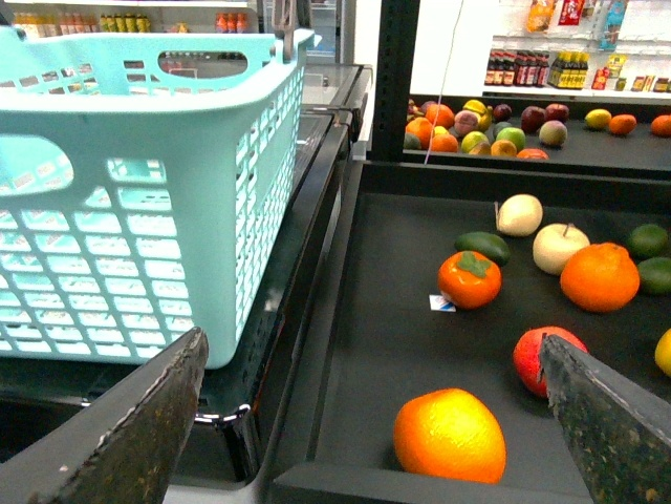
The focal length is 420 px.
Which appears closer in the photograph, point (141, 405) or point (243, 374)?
point (141, 405)

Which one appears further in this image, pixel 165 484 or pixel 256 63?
pixel 256 63

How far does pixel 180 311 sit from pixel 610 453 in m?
0.20

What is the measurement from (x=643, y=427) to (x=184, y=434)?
0.09m

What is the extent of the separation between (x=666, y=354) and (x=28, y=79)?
0.74 m

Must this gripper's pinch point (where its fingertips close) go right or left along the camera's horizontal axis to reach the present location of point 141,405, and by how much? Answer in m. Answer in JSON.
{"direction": "left", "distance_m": 0.043}

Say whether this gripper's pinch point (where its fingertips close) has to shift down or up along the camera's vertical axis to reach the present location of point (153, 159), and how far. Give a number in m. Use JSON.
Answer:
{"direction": "up", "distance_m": 0.062}

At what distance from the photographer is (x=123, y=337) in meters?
0.24

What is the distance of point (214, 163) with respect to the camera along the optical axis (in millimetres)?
182

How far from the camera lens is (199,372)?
0.10m

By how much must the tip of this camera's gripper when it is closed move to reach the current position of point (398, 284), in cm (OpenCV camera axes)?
(9.4, 2.3, 57.0)

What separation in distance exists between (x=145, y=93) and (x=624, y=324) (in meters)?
0.69

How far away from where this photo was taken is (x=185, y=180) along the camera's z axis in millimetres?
180

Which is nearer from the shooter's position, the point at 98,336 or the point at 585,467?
the point at 585,467

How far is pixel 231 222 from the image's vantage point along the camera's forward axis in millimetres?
208

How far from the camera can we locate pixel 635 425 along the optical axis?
72 mm

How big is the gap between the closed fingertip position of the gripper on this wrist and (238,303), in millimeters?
163

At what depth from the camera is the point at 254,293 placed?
0.31 meters

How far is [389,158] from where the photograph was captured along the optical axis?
1.21m

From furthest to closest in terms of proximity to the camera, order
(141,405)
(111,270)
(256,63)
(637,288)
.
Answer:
(637,288) > (256,63) > (111,270) > (141,405)

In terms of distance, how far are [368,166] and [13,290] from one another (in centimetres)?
72.3

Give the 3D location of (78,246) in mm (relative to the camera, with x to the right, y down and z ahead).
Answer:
(-127, -5, 205)

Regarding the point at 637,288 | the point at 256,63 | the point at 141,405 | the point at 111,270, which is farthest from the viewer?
the point at 637,288

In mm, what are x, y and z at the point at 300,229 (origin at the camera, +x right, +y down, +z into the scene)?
(-38, -29, 455)

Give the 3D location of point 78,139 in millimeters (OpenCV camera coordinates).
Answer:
(-102, -47, 165)

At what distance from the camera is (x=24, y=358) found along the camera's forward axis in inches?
10.00

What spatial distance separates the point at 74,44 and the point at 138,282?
0.34 m
